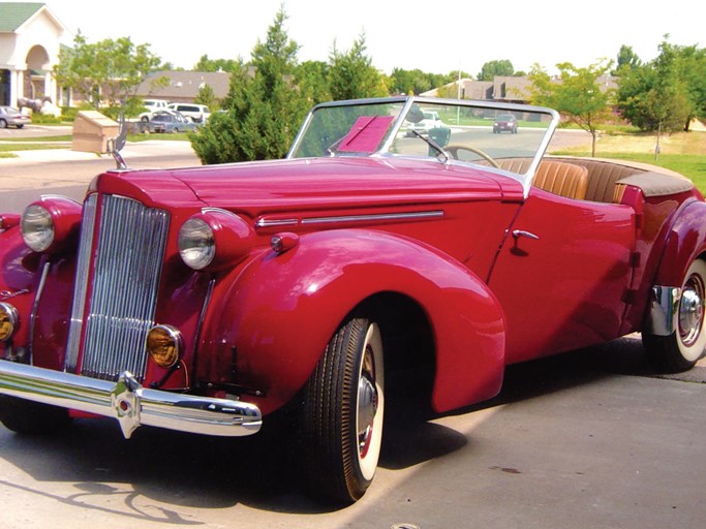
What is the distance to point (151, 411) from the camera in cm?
326

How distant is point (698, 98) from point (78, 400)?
51.6 metres

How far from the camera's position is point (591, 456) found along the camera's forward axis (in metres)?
4.33

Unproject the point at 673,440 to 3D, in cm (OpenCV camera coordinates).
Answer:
(153, 84, 461)

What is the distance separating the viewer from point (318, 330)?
11.2ft

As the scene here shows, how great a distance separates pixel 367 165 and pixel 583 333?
153 cm

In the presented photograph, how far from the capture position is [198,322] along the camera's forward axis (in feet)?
11.5

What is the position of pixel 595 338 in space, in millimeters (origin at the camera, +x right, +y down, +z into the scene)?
(1330, 405, 5281)

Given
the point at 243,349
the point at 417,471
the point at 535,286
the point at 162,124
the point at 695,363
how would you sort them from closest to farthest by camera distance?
the point at 243,349 < the point at 417,471 < the point at 535,286 < the point at 695,363 < the point at 162,124

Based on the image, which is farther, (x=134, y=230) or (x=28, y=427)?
(x=28, y=427)

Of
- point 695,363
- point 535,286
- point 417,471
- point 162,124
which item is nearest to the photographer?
point 417,471

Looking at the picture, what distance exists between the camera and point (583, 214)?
4973mm

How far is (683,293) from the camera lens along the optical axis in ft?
19.2

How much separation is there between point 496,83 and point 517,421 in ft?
225

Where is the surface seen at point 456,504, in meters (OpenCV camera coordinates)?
(0.39, 0.92, 3.68)

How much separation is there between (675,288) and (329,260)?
9.28 ft

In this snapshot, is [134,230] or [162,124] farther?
[162,124]

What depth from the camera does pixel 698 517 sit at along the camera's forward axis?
3.65 meters

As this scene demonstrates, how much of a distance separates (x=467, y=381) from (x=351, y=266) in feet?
2.73

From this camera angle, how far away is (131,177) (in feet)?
12.3

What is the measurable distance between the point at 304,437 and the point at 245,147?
10.8 metres

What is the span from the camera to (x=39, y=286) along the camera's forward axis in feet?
13.2

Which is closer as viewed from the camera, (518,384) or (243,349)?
(243,349)
